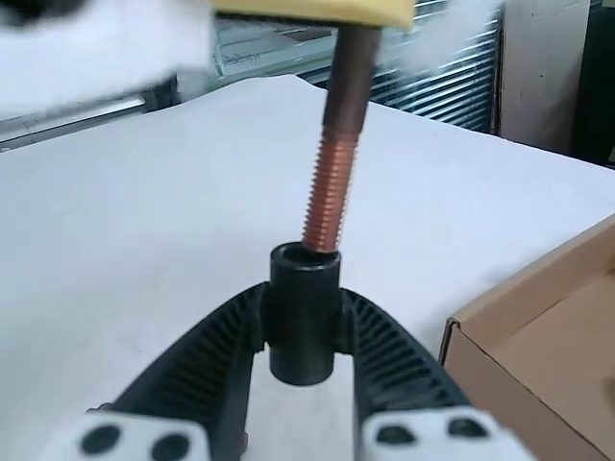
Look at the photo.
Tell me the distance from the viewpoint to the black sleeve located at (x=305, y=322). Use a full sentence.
The picture puts the black sleeve located at (x=305, y=322) at a depth of 12 cm.
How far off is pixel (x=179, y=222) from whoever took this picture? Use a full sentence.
The estimated depth of pixel (x=179, y=222) from the camera is 34 cm.
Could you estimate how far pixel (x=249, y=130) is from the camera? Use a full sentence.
From where the picture was taken, pixel (x=249, y=130) is about 49 cm away.
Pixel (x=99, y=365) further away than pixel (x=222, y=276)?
No
